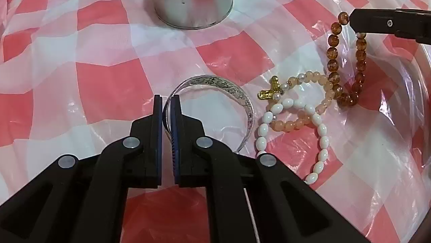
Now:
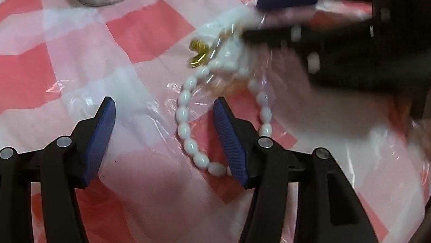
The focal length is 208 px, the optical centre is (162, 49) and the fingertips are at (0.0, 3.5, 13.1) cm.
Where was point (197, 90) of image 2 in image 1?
[274, 122]
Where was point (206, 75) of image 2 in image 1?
[283, 107]
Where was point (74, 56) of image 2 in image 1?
[169, 75]
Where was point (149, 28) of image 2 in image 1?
[236, 58]
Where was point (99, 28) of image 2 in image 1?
[191, 52]
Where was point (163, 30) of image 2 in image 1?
[248, 62]
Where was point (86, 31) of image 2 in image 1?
[179, 53]
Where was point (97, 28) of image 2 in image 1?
[189, 51]
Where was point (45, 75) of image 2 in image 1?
[142, 90]
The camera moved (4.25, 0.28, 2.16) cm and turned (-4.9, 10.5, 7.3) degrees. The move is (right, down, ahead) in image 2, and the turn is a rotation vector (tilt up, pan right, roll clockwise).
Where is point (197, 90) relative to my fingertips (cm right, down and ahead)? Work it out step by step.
Match in image 1: (274, 122)
Lens distortion: too large to triangulate
Estimated depth ~ 12.7 cm
Right of the camera = (x - centre x) * depth / focal length = (197 - 162) * 12.7 / 208 = 2.1 cm
Down from the camera = (y - centre y) * depth / focal length = (90 - 49) * 12.7 / 208 = 2.5 cm
Offset = (right, down, depth) - fingertips = (2.1, 2.5, 12.7) - (0.0, 3.5, 13.1) = (2.1, -1.0, -0.4) cm
Between the fingers? maybe
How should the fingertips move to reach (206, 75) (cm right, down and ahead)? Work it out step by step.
Match in image 1: (283, 107)
Lens distortion: too large to triangulate
Estimated depth ~ 13.2 cm
Right of the camera = (x - centre x) * depth / focal length = (206 - 162) * 13.2 / 208 = 2.8 cm
Down from the camera = (y - centre y) * depth / focal length = (75 - 49) * 13.2 / 208 = 1.6 cm
Offset = (right, down, depth) - fingertips = (2.8, 1.6, 13.2) - (0.0, 3.5, 13.1) = (2.8, -1.9, 0.1) cm
Between the fingers? maybe
